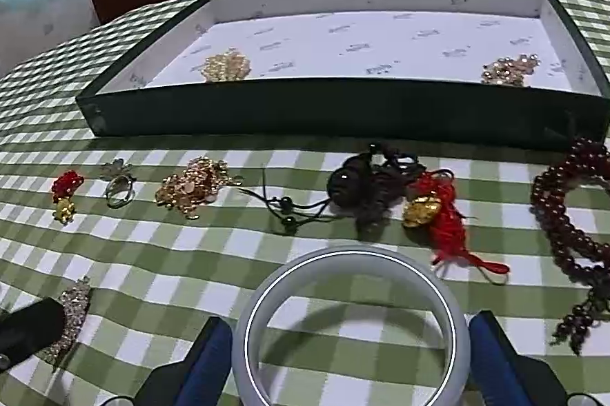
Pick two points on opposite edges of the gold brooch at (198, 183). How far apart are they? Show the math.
Real size: about 3.9 cm
Opposite edges: (168, 208), (226, 162)
Apparent size = sqrt((226 - 168)^2 + (208 - 162)^2) = 74 px
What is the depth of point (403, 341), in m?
0.141
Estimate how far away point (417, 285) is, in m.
0.128
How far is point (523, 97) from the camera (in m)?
0.181
